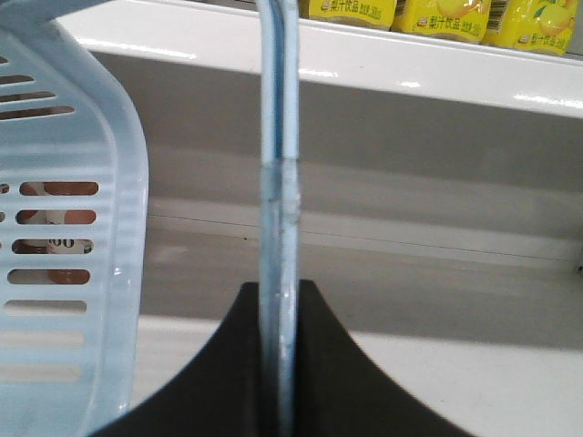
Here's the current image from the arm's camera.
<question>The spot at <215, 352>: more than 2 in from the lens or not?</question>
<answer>Yes</answer>
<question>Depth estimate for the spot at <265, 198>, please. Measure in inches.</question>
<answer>3.9</answer>
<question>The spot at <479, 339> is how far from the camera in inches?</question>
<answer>20.0</answer>
